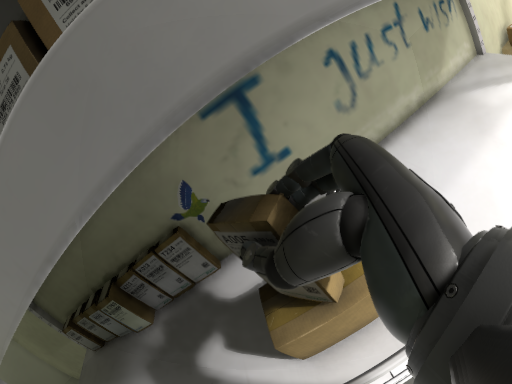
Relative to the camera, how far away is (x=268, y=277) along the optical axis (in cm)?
12.1

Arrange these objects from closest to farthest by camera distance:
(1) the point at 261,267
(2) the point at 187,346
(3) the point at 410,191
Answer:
(3) the point at 410,191 → (1) the point at 261,267 → (2) the point at 187,346

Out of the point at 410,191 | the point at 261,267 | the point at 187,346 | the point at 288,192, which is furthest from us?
the point at 187,346

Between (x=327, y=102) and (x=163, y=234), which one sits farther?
(x=163, y=234)

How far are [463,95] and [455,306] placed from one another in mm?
694

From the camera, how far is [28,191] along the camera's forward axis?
35mm

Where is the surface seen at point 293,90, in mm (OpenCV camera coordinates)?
(76, -205, 422)

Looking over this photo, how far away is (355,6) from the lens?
34 mm

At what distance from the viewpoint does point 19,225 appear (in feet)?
0.121

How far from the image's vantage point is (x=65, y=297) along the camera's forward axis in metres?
0.523

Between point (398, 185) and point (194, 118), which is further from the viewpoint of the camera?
point (194, 118)

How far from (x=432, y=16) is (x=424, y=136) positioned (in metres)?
0.413

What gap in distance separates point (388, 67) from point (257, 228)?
0.531 m

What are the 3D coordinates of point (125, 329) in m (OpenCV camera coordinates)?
(-0.406, 0.427, 0.532)

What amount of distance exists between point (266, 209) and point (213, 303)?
1.266ft

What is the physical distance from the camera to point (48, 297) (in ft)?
1.677

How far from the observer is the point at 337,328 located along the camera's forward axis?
22.4cm

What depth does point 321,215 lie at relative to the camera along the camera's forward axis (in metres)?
0.090

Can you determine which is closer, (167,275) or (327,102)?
(327,102)

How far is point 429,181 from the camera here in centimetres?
33.3

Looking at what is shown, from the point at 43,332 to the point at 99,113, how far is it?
1.332 meters

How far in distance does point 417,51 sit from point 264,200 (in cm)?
62.8

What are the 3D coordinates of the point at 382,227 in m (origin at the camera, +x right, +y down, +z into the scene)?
(0.042, 0.012, 0.066)
